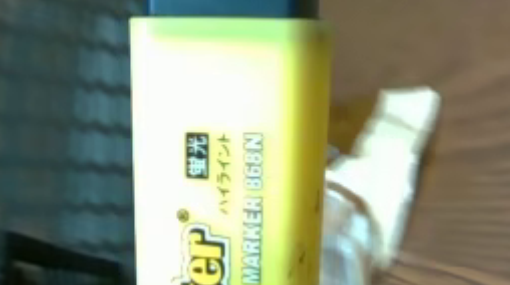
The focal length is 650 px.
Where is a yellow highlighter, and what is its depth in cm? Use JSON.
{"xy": [231, 61], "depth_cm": 7.5}
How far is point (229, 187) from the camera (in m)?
0.078
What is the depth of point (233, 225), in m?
0.079
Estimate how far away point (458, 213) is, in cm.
37.5
